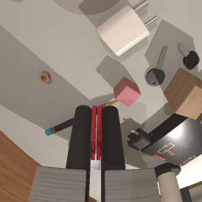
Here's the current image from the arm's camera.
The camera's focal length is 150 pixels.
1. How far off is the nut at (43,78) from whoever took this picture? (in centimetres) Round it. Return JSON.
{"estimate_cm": 18}
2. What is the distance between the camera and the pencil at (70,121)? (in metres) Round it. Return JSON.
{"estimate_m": 0.22}
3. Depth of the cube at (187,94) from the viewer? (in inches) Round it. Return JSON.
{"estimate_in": 6}
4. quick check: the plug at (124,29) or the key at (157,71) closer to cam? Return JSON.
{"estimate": "plug"}
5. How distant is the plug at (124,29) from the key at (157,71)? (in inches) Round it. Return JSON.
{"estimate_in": 3}
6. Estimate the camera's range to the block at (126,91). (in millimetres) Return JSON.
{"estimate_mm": 172}
